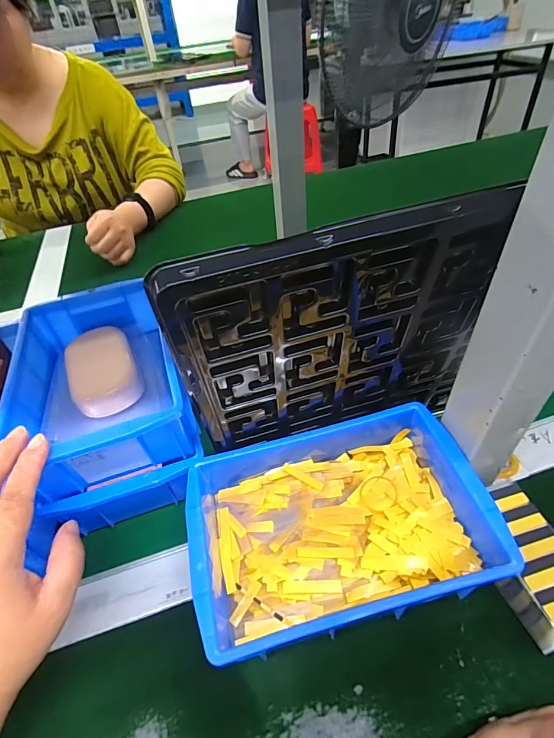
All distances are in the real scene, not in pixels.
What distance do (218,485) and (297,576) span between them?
0.330 feet

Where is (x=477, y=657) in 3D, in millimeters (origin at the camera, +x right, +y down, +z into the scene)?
(131, 189, 253)

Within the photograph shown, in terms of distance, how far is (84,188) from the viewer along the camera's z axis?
2.664 feet

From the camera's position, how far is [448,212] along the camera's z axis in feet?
0.604

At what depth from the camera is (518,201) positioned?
0.609 ft

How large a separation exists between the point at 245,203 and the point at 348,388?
1.782 ft

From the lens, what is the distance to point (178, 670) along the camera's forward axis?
263 millimetres

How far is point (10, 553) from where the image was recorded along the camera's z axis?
0.695 feet

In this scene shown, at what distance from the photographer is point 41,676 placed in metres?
0.268

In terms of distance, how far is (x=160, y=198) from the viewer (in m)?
0.761

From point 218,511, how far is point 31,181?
0.834m

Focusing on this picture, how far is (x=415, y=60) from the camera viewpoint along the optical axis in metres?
0.862

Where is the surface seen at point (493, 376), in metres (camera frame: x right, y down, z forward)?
(0.131, 0.004, 0.233)

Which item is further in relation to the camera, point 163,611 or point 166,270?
point 163,611

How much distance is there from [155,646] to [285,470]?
154 millimetres

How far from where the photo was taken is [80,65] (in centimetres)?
74.2

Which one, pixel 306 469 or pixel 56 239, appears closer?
pixel 306 469

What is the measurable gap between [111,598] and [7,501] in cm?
12.9

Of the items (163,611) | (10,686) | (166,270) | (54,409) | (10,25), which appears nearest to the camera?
(166,270)

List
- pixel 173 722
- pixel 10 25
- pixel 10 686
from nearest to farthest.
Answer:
pixel 10 686, pixel 173 722, pixel 10 25

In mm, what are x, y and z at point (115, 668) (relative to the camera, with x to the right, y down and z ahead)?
(-113, 209, 270)

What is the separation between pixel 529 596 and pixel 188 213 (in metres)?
0.757

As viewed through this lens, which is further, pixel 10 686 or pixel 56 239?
pixel 56 239
